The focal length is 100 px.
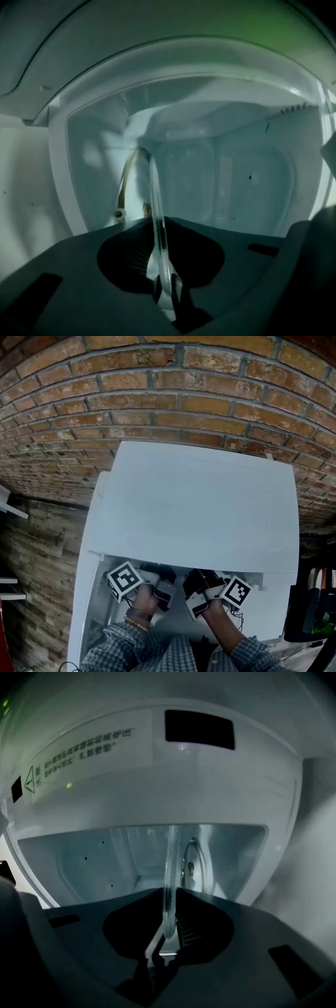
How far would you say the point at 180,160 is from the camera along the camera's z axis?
0.881 ft

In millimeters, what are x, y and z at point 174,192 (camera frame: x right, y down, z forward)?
(18, 70, 277)

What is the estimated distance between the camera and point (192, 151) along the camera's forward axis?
0.28 meters

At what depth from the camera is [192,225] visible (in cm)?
7.5

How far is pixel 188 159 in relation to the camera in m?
0.28

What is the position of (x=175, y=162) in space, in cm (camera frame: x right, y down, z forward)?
(2.0, -1.5, 26.4)

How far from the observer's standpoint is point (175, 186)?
0.899 ft

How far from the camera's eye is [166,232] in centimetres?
8.9

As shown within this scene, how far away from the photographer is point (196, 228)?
69 millimetres

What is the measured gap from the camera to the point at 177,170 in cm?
26.8

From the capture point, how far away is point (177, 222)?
0.08m
